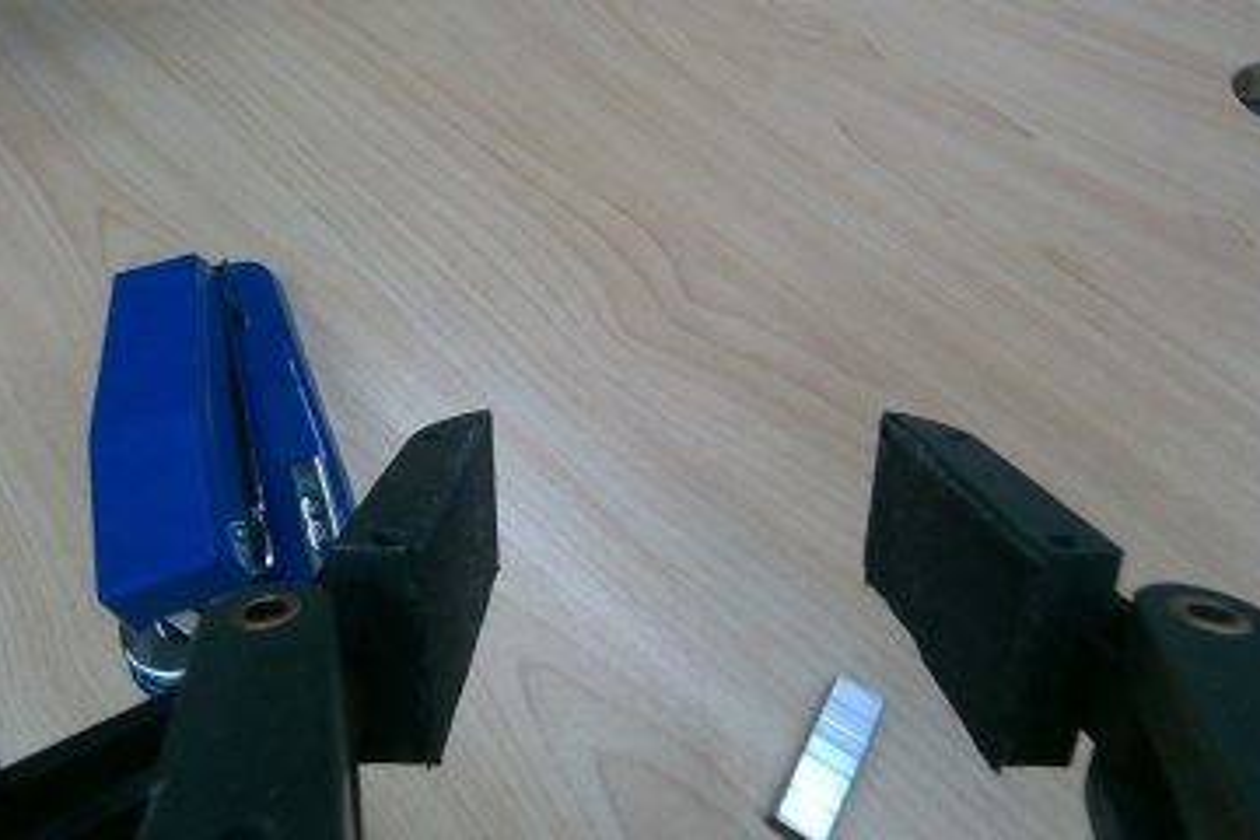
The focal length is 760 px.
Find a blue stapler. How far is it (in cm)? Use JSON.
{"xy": [215, 463], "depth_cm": 15.7}
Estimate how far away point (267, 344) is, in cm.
21.7
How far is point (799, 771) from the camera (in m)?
0.17
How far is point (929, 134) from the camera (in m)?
0.29
